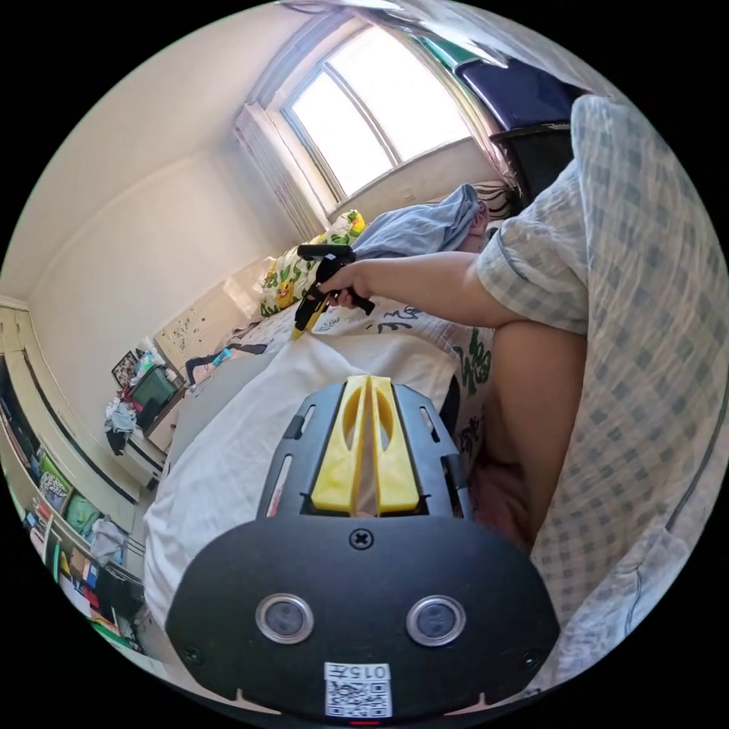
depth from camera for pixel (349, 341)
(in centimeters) The camera is 47.4 centimeters from pixel (349, 341).
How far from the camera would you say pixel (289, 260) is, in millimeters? About 1911 millimeters.
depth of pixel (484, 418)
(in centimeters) The depth is 47.9 centimeters.
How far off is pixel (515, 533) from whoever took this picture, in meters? That's 0.295 meters.
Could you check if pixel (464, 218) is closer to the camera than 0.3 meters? no
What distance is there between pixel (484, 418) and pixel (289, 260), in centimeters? It's about 217.5 centimeters.
